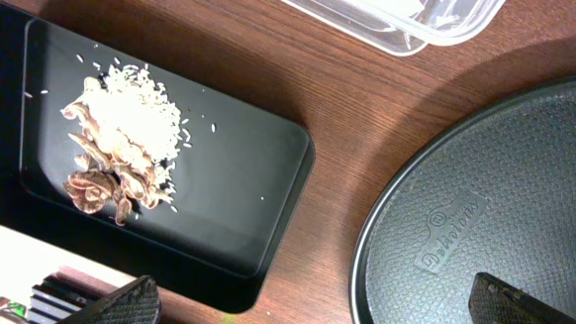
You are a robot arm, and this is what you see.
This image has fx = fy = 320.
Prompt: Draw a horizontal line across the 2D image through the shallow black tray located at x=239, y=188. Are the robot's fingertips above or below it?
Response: below

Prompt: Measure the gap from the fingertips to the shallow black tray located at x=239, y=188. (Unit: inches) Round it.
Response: 8 inches

